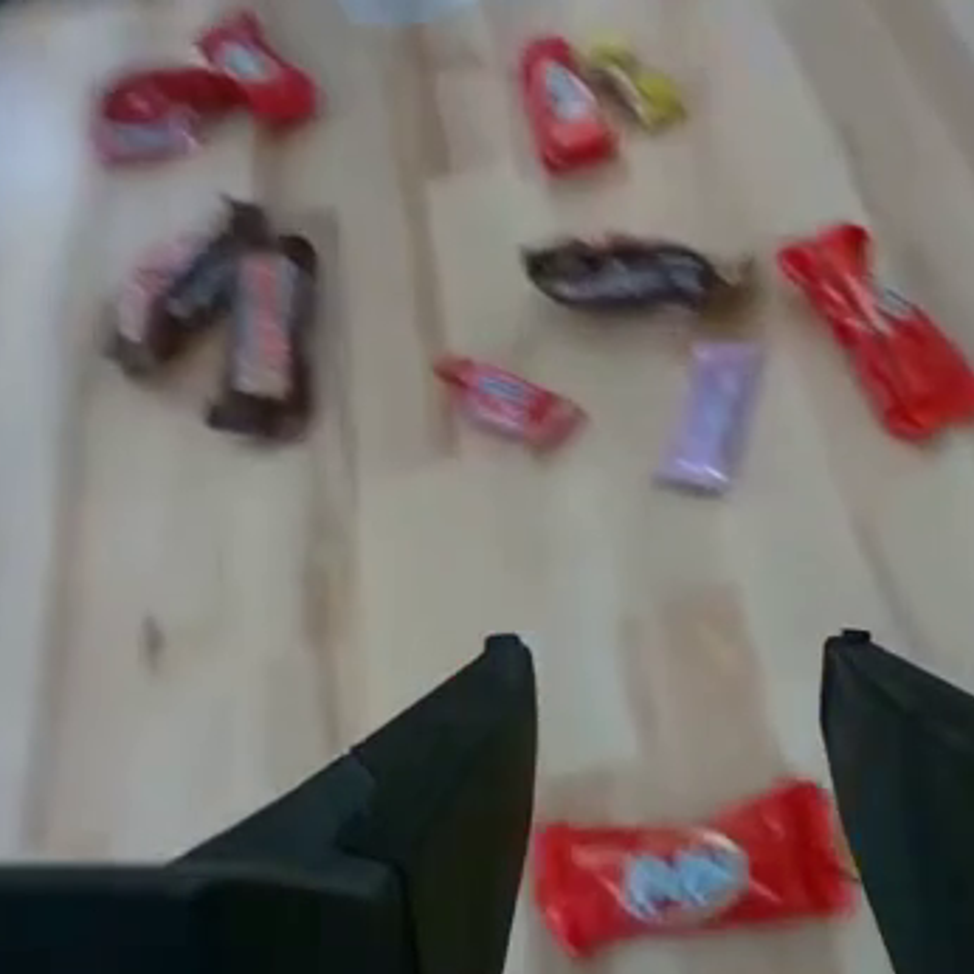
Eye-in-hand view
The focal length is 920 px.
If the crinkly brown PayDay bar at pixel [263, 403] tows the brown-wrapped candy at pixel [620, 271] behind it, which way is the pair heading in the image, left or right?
left
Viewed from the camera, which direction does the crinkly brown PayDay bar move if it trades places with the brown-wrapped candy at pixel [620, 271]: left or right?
right
